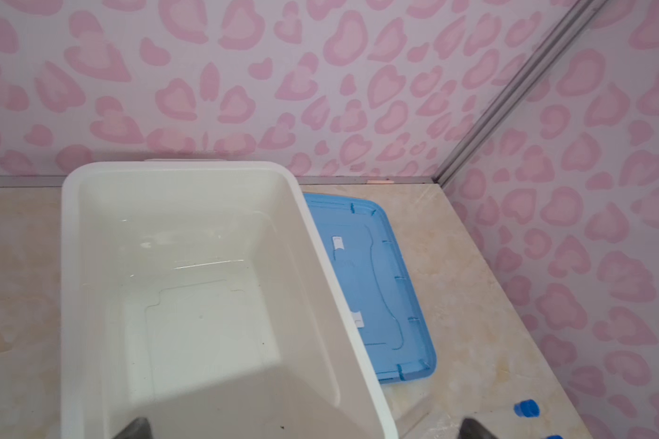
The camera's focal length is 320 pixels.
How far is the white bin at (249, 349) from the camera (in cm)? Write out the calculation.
Physical size: about 24.1 cm
Opposite edges: (61, 349), (365, 349)
Size in pixels = 365 - 61 = 304 px
Depth = focal length * physical size / size in pixels = 320 * 24.1 / 304 = 25.4 cm
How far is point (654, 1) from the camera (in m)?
0.477
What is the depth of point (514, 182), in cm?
68.5
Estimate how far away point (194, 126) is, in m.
0.508
